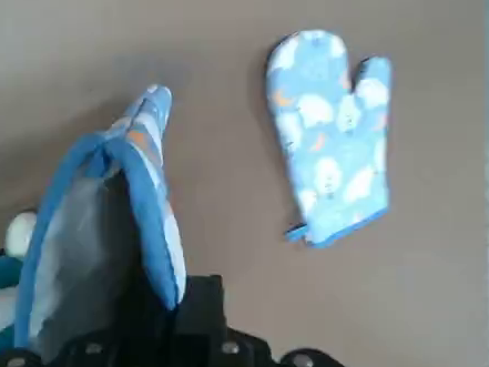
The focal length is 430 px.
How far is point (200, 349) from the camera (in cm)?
11.3
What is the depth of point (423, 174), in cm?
61.4
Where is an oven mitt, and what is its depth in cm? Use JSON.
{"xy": [332, 125], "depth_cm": 50.7}
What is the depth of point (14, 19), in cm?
37.0
